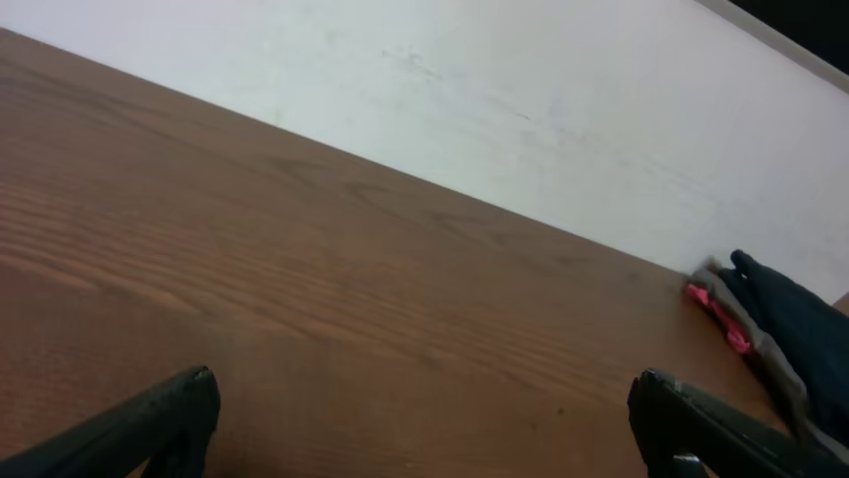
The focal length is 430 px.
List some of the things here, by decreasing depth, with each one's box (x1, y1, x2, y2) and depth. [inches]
dark folded cloth: [687, 266, 849, 463]; 24.2 in
dark folded cloth: [719, 251, 849, 445]; 23.0 in

